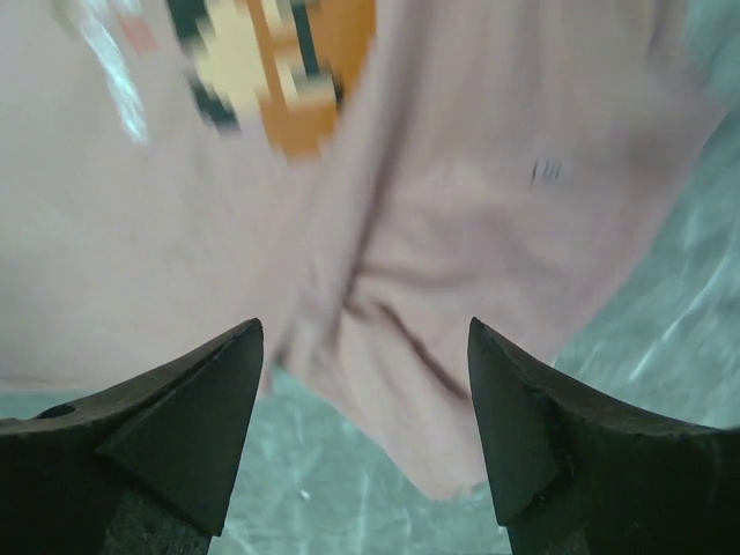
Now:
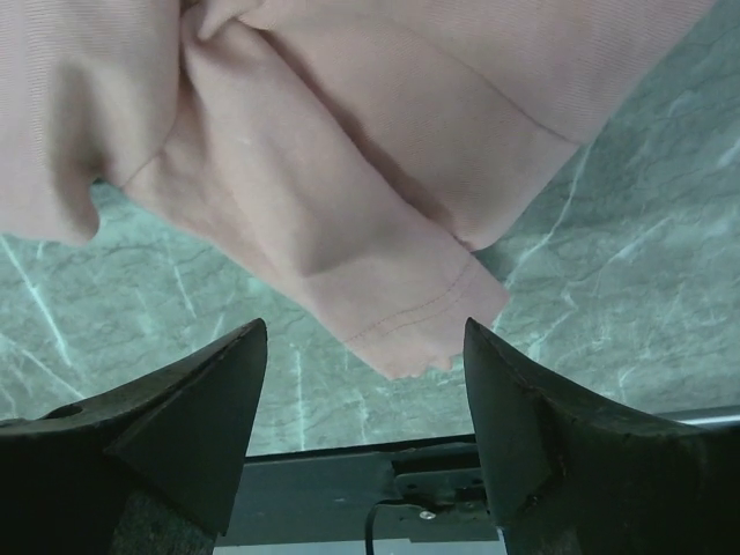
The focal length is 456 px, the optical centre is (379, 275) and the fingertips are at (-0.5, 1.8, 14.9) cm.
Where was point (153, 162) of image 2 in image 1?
[311, 359]
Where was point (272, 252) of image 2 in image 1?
[365, 411]
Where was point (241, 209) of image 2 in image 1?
[351, 385]
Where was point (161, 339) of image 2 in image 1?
[273, 457]
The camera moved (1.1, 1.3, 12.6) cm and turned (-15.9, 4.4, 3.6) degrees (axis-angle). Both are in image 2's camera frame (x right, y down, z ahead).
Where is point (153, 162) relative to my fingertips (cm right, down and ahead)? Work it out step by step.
Match in image 1: (311, 359)
Lens distortion: small
With the camera's turn undone = (311, 359) rotated by (15.9, -4.4, -3.6) degrees = (277, 237)
Shift in x = 277 - 153 = 124 px
Pixels from centre = 277 - 379 = -102 px
Depth = (focal length * move right - pixels from centre * move ahead) / shift = (456 * 1.1 - (-102) * 12.6) / 124 = (501.6 - (-1285.2)) / 124 = 1786.8 / 124 = 14.4 cm
Right of the camera = (x - centre x) * depth / focal length = (153 - 379) * 14.4 / 456 = -7.1 cm
Down from the camera = (y - centre y) * depth / focal length = (162 - 275) * 14.4 / 456 = -3.6 cm
Offset = (right, down, depth) - fingertips = (-7.1, -3.6, 14.4) - (-0.5, 1.8, 14.9) = (-6.6, -5.4, -0.5) cm
If I closed now, would that point be between the fingertips? no
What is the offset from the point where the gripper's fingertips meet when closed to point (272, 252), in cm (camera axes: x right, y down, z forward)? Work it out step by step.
Match in image 1: (365, 411)
Lens distortion: small
With the camera's turn undone = (365, 411) rotated by (15.9, -4.4, -3.6) degrees = (335, 283)
Shift in x = 335 - 272 = 63 px
Pixels from centre = 335 - 379 = -44 px
Depth = (focal length * move right - pixels from centre * move ahead) / shift = (456 * 1.1 - (-44) * 12.6) / 63 = (501.6 - (-554.4)) / 63 = 1056 / 63 = 16.8 cm
Right of the camera = (x - centre x) * depth / focal length = (272 - 379) * 16.8 / 456 = -3.9 cm
Down from the camera = (y - centre y) * depth / focal length = (252 - 275) * 16.8 / 456 = -0.8 cm
Offset = (right, down, depth) - fingertips = (-3.9, -0.8, 16.8) - (-0.5, 1.8, 14.9) = (-3.4, -2.6, 1.9) cm
If I closed now, would that point be between the fingertips? no
